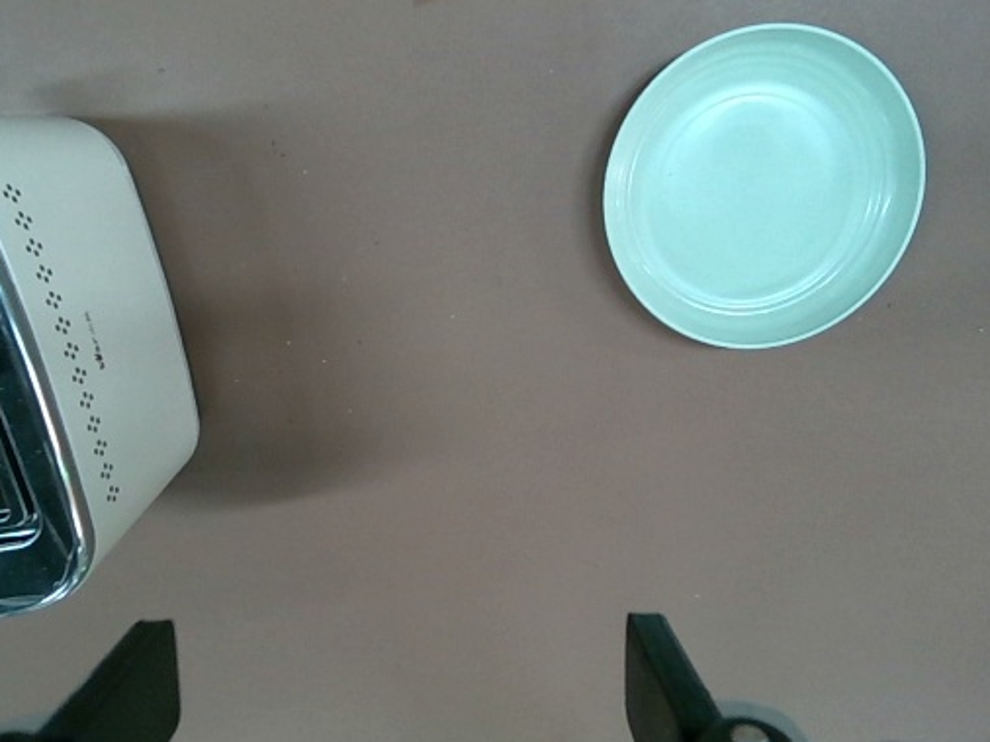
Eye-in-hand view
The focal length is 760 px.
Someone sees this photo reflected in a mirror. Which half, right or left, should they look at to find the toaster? Right
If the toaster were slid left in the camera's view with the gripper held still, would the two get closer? No
